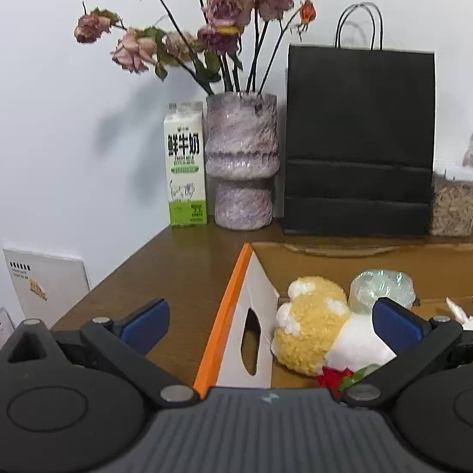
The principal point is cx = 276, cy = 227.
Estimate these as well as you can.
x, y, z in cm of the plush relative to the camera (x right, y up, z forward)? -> (3.2, -7.9, 21.4)
